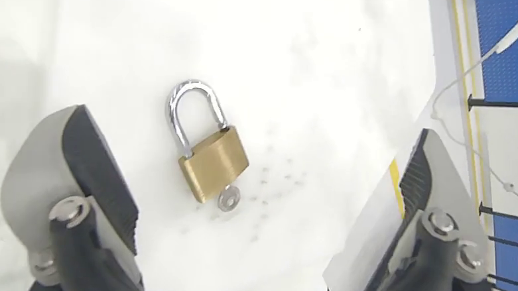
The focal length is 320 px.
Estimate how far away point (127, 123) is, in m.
0.18
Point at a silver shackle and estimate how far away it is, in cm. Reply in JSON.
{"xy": [194, 85], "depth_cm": 20.4}
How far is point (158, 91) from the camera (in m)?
0.19
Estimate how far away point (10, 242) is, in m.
0.14
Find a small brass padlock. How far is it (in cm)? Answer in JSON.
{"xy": [211, 165], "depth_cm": 20.7}
